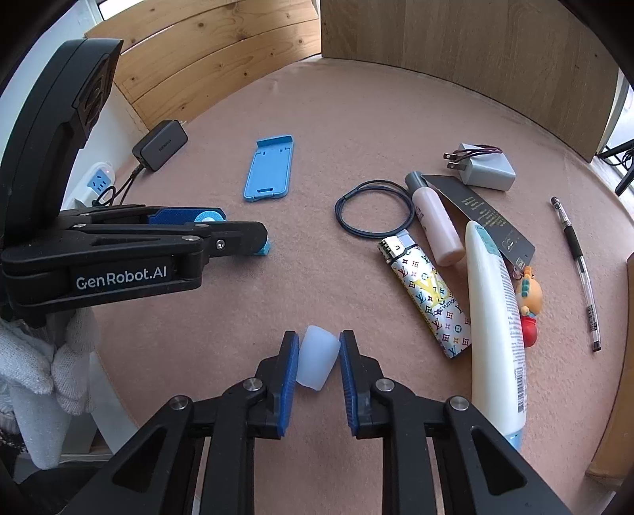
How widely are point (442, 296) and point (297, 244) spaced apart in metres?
0.097

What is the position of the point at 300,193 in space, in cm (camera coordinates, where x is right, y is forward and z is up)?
(-1.3, 18.1, 6.3)

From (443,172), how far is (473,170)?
29 mm

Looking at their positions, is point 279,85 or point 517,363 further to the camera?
point 279,85

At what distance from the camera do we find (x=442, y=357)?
0.118 meters

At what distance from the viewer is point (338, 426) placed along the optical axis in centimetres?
11.1

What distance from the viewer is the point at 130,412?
0.404 feet

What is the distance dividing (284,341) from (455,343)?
0.088 meters

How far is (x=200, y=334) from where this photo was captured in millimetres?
144

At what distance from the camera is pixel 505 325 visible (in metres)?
0.086

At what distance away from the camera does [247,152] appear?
21.7 centimetres

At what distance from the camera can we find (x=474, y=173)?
151 mm

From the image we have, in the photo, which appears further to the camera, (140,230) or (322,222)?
(322,222)

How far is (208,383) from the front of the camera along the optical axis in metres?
0.129

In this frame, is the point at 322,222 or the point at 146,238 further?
the point at 322,222

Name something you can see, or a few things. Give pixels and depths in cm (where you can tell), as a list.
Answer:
- glossy patterned lighter (428,297): 12.4 cm
- long cream tube (495,317): 8.9 cm
- thin coiled cable (372,214)
- dark card (483,214): 14.2 cm
- clear pen (581,269)
- cap (317,358): 10.8 cm

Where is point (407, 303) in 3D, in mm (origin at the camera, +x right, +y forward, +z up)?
(52, 134, -16)

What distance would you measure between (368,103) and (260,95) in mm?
166
